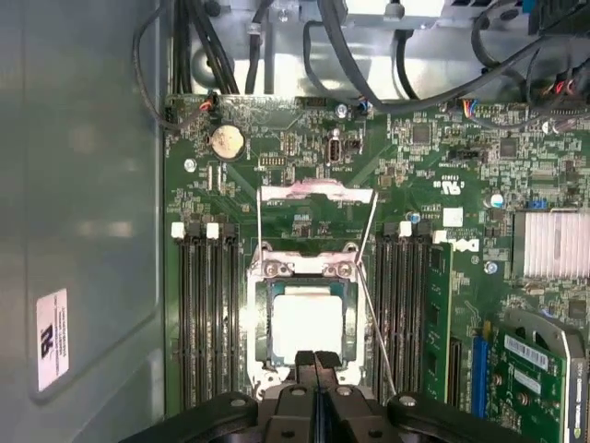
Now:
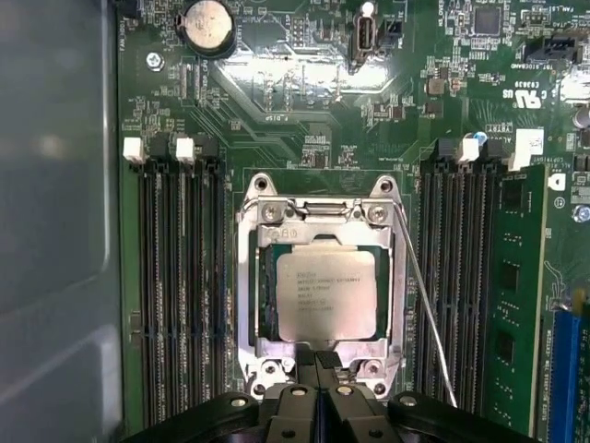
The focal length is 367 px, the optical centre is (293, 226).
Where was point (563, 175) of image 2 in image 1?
[477, 240]
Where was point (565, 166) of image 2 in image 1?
[478, 234]
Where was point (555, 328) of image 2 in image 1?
[473, 348]
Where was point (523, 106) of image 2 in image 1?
[447, 193]
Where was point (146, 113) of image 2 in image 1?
[183, 200]
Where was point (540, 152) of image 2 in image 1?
[460, 225]
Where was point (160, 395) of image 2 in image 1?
[192, 397]
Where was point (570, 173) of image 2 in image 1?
[482, 239]
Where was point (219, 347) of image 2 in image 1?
[234, 363]
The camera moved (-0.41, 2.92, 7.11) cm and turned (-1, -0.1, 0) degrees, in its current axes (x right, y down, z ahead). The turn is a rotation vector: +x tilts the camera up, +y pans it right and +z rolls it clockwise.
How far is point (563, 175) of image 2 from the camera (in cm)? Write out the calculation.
Match in image 1: (477, 240)
Lens distortion: small
With the camera's turn undone = (477, 240) rotated by (1, 0.1, 0) degrees = (478, 234)
Parallax in x = 478 − 563 = -85 px
Pixels from centre = 478 − 293 = 185 px
Depth = (focal length × move right − pixels from centre × move ahead) ÷ parallax = (367 × (-0.41) − 185 × 7.11) ÷ (-85) = (-150.47 − 1315.35) ÷ (-85) = -1465.82 ÷ (-85) = 17.2 cm
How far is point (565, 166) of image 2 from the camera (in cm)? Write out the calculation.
Match in image 1: (478, 234)
Lens distortion: small
With the camera's turn undone = (478, 234) rotated by (1, 0.1, 0) degrees = (479, 228)
Parallax in x = 479 − 565 = -86 px
Pixels from centre = 479 − 293 = 186 px
Depth = (focal length × move right − pixels from centre × move ahead) ÷ parallax = (367 × (-0.41) − 186 × 7.11) ÷ (-86) = (-150.47 − 1322.46) ÷ (-86) = -1472.93 ÷ (-86) = 17.1 cm
